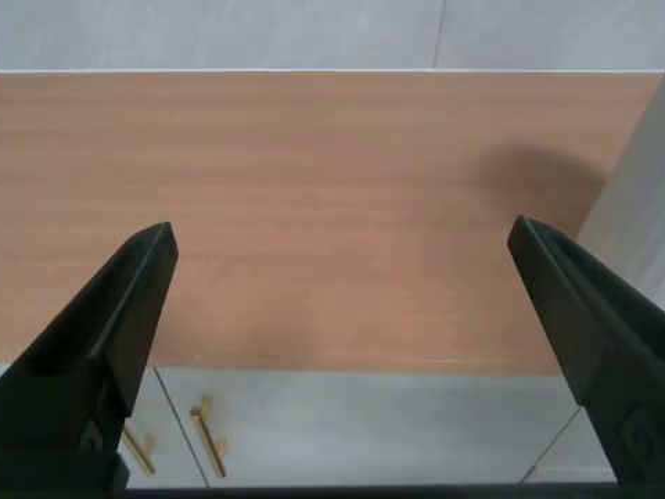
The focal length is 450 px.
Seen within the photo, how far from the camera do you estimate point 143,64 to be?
81.4 centimetres

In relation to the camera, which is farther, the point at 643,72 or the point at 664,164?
the point at 643,72

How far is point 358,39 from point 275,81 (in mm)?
163

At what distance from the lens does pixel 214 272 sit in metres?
0.455

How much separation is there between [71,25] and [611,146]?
35.25 inches

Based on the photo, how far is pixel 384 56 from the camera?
817mm

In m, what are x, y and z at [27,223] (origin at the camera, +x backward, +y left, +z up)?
(-0.500, 0.352, 0.030)

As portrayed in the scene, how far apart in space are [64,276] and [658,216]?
534 mm

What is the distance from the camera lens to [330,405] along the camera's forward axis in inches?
17.02

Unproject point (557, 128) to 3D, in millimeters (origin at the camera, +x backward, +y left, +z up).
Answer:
(-697, -341, 184)

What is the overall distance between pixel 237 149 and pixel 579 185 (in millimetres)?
454

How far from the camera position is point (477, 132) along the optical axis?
0.684 metres

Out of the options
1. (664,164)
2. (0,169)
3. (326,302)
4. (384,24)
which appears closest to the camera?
(664,164)

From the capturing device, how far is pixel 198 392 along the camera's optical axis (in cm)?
40.9

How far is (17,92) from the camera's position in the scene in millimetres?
746

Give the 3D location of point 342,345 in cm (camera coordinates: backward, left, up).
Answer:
(-39.7, -0.9, -8.4)

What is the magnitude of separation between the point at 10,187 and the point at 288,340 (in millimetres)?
429

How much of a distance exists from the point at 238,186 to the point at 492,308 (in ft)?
1.076

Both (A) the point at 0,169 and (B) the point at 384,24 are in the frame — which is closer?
(A) the point at 0,169

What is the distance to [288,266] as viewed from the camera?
46.4cm

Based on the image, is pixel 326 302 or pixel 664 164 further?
pixel 326 302

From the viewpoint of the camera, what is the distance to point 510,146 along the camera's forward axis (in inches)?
25.80

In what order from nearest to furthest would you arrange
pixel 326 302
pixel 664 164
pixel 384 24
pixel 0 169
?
pixel 664 164
pixel 326 302
pixel 0 169
pixel 384 24
